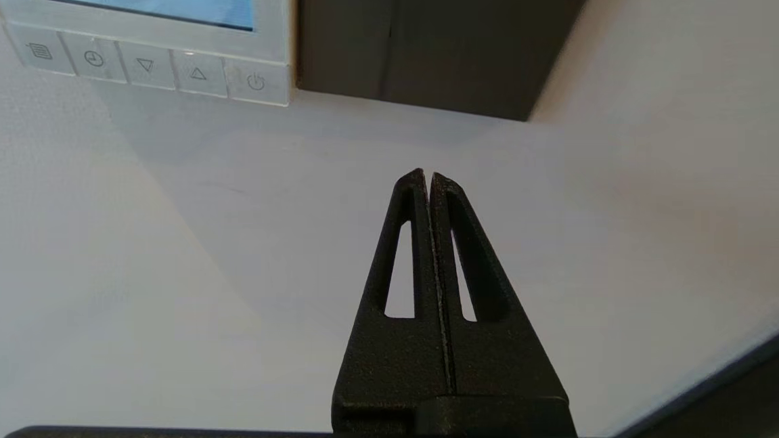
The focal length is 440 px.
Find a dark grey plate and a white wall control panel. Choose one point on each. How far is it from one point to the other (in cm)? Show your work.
Dark grey plate: at (432, 25), depth ~ 13.3 cm
White wall control panel: at (148, 17), depth ~ 12.7 cm
Offset in the image plane ~ 8.3 cm
Depth offset = 13.3 - 12.7 = 0.6 cm
Straight-line distance = sqrt(offset in the image plane**2 + depth offset**2) = sqrt(8.3**2 + 0.6**2) = 8.3 cm
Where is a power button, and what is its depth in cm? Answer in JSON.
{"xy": [256, 82], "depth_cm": 14.1}
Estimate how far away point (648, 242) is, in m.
0.229
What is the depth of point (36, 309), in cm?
26.6
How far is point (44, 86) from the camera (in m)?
0.163
